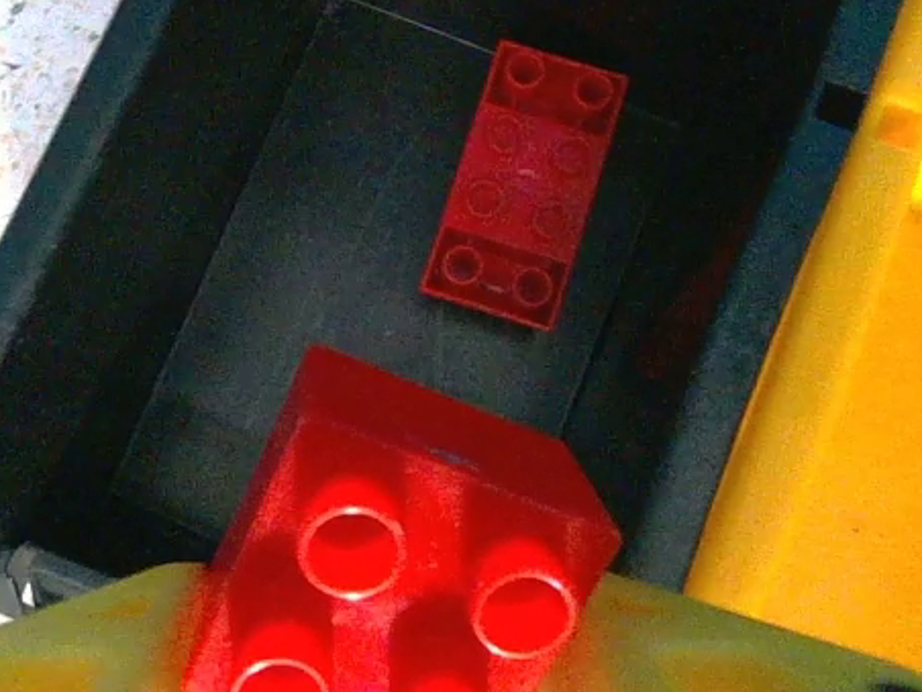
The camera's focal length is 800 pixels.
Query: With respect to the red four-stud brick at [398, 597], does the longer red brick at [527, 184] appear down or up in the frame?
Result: up
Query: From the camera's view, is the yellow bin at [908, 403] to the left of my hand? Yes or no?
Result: No
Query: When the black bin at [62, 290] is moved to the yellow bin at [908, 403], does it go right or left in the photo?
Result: right
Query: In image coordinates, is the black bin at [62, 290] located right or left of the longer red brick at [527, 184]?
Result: left
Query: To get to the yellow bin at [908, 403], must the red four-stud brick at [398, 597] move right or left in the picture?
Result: right
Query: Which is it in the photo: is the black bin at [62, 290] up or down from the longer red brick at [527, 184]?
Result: down
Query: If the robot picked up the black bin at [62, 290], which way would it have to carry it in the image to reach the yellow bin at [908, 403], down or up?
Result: down
